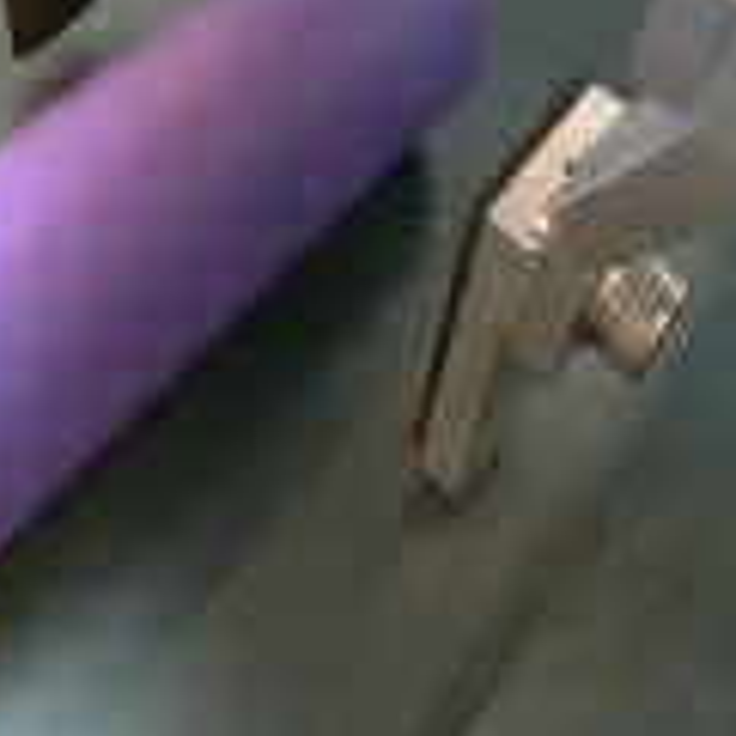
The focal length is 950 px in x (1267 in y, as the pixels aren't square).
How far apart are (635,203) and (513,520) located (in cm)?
4.4

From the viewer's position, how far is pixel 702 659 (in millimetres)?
103

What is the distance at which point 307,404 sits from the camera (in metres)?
0.141

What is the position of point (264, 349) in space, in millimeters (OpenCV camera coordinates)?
(-16, -2, 144)

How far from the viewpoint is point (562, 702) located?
0.349 ft

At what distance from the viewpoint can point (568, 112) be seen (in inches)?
4.66

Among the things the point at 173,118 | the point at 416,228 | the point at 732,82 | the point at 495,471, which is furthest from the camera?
the point at 416,228

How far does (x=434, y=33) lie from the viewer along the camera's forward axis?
0.464ft

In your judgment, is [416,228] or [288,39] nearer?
[288,39]

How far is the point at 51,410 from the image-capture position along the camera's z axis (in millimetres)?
105

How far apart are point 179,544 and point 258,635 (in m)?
0.014

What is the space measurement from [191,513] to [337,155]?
42 millimetres

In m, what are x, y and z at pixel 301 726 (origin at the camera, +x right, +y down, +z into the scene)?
(-0.008, 0.033, 0.117)

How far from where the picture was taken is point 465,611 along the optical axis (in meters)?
0.129

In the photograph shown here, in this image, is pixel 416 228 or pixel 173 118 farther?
pixel 416 228

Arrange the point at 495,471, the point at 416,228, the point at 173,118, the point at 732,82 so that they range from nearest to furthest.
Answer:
the point at 732,82 < the point at 173,118 < the point at 495,471 < the point at 416,228

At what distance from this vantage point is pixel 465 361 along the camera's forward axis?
12.3 cm

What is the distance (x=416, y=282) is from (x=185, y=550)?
52 mm

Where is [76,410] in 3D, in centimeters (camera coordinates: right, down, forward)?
(-3.4, 0.4, 10.7)

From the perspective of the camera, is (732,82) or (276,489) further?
(276,489)

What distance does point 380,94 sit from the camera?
0.135 m

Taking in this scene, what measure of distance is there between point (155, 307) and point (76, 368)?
0.038ft
